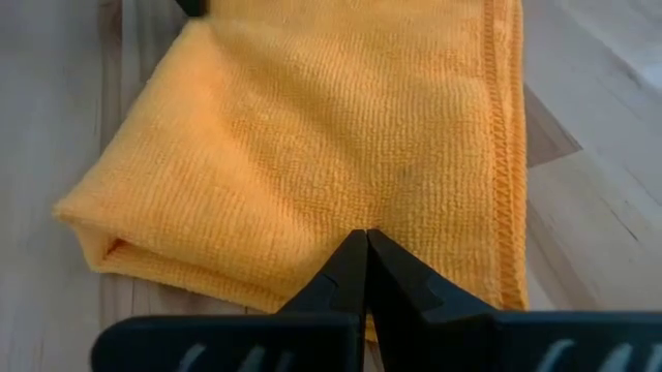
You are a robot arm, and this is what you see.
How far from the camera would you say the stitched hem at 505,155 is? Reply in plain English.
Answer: The distance from the camera to the stitched hem at 505,155 comes out to 11.0 cm.
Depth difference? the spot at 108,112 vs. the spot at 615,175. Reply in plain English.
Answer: In this image, the spot at 108,112 is behind the spot at 615,175 by roughly 4.0 cm.
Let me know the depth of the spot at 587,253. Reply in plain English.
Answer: Relative to the camera, the spot at 587,253 sits at a depth of 10.3 cm.
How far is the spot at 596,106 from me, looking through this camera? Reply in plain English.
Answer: Along the camera's viewing axis, the spot at 596,106 is 12.9 cm out.
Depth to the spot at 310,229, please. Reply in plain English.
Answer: The range from the camera to the spot at 310,229 is 11.0 cm.
